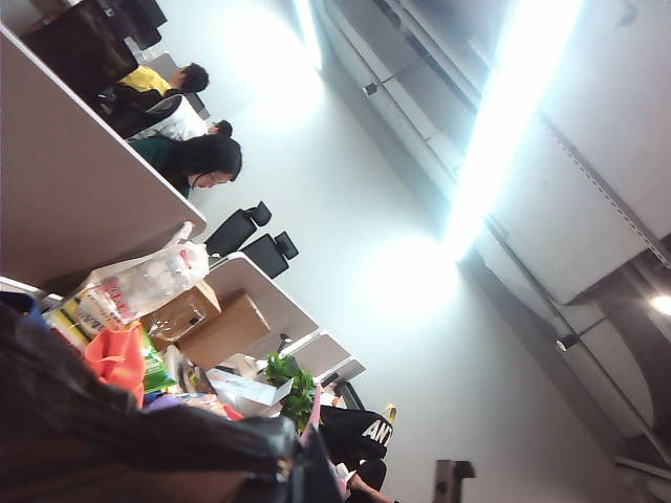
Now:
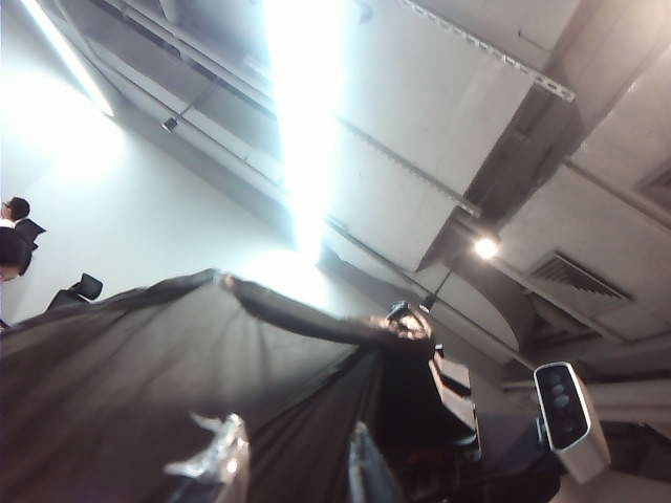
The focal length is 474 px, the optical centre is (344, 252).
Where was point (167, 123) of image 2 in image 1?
[367, 87]
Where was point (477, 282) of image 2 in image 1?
[631, 339]
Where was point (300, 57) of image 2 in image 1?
[530, 48]
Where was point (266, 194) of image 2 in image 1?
[434, 179]
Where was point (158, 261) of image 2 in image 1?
[317, 211]
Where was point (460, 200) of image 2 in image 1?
[655, 244]
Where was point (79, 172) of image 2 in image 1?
[278, 113]
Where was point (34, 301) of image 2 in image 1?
[212, 212]
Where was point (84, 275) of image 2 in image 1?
[261, 202]
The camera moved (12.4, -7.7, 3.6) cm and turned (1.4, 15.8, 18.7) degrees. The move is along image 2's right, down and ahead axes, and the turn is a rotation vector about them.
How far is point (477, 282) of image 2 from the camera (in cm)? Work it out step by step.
Match in image 1: (631, 339)
Lens distortion: small
With the camera's turn undone = (631, 339) rotated by (-1.4, -15.8, -18.7) degrees = (489, 274)
Parallax in x = 489 - 477 = 12 px
Pixels from centre = 489 - 344 = 145 px
Depth = (focal length * move right - pixels from centre * move ahead) / parallax = (474 * 12.4 - 145 * 3.6) / 12 = (5877.6 - 522) / 12 = 5355.6 / 12 = 446.3 cm
